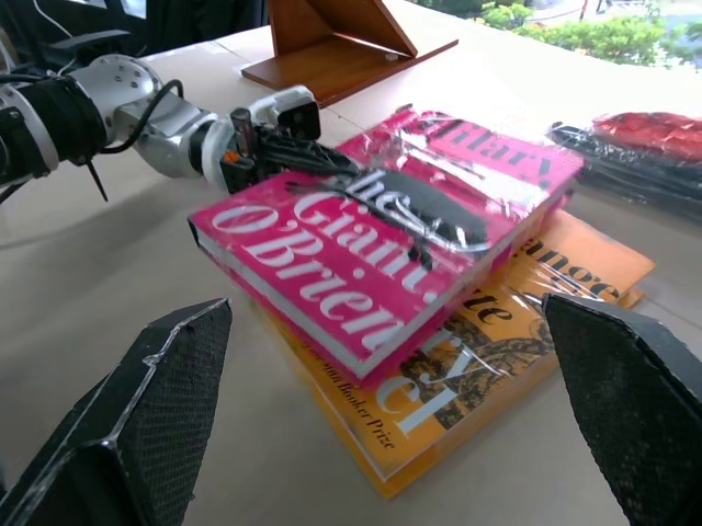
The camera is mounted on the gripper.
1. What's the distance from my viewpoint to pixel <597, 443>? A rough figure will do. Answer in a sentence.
The camera is 79 millimeters from pixel <597, 443>.
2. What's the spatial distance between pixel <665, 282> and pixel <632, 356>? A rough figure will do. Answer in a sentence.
I get 287 millimeters.
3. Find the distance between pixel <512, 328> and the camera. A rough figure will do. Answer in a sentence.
Its depth is about 247 millimeters.
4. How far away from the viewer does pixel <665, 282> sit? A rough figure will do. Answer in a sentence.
That's 295 millimeters.
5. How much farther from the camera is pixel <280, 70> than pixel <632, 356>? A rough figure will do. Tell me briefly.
Just about 511 millimeters.
